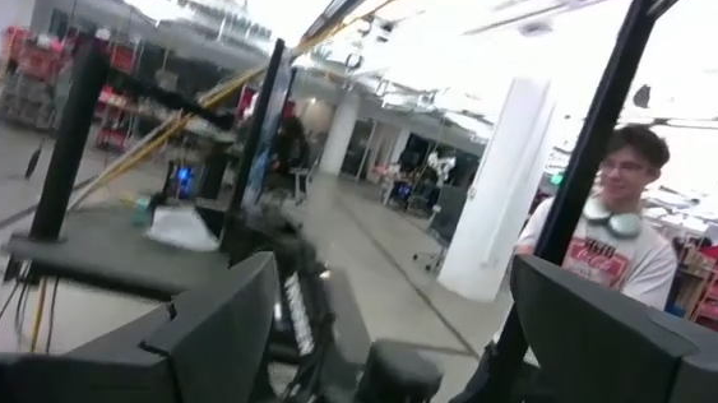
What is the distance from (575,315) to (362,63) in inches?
202.76

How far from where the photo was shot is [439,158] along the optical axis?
5243mm

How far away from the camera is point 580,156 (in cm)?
55.7

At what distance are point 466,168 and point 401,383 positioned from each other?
5.074 m

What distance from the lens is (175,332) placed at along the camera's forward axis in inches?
2.52

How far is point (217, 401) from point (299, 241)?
465mm

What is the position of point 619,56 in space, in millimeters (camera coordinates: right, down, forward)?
(338, -188, 530)

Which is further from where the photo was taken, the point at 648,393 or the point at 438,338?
the point at 438,338

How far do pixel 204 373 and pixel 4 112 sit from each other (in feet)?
17.696

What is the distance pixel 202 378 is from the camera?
67 millimetres

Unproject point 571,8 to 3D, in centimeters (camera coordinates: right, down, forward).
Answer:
(161.6, -146.8, 309.8)

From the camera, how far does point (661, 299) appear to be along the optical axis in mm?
1252

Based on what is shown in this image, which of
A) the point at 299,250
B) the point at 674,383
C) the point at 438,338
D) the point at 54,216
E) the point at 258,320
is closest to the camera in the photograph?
the point at 674,383

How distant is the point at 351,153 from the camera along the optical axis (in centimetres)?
525.9

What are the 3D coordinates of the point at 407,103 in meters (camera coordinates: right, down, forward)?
(0.598, -1.210, 5.112)

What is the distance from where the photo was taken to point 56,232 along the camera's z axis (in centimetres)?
81.4

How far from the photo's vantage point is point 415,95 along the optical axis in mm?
5077

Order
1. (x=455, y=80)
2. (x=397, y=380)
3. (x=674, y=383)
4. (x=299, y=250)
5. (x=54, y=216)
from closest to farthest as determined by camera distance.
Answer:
(x=674, y=383) < (x=397, y=380) < (x=299, y=250) < (x=54, y=216) < (x=455, y=80)

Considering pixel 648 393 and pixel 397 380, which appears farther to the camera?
pixel 397 380

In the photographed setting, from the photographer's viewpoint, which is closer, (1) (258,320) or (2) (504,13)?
(1) (258,320)

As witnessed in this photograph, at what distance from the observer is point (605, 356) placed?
0.072m

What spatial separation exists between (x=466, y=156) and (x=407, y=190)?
0.858 metres

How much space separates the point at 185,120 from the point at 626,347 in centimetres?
111.4
